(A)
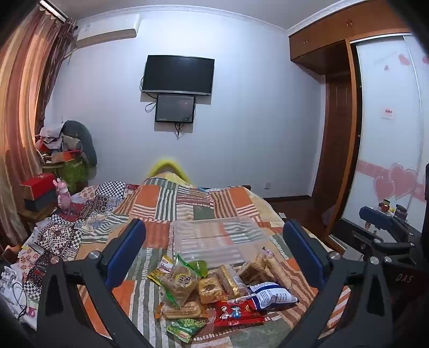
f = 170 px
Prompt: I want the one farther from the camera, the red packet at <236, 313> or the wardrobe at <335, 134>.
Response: wardrobe

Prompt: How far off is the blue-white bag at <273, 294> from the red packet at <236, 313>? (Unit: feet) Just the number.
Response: 0.3

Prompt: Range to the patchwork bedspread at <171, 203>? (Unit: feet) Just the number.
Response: 2.6

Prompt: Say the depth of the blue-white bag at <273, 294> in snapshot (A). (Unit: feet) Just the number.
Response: 0.8

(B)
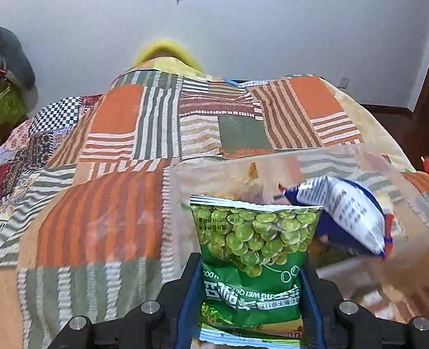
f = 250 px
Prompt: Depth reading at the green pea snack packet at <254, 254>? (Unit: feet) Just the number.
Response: 0.3

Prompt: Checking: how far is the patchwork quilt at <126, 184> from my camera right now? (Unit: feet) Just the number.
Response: 1.1

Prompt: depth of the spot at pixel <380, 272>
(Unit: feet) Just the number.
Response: 0.7

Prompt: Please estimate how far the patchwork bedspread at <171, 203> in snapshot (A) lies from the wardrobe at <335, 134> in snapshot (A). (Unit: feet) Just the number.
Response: 7.4

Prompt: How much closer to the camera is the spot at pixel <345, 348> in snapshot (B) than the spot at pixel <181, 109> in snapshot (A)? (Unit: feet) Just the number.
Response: 4.9

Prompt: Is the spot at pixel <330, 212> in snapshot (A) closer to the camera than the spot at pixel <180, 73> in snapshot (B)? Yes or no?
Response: No.

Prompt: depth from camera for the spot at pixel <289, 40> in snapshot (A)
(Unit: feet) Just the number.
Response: 5.3

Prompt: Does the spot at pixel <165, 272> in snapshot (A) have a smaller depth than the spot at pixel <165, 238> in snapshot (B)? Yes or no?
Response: No.

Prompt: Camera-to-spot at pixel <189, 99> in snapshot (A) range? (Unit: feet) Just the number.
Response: 5.0

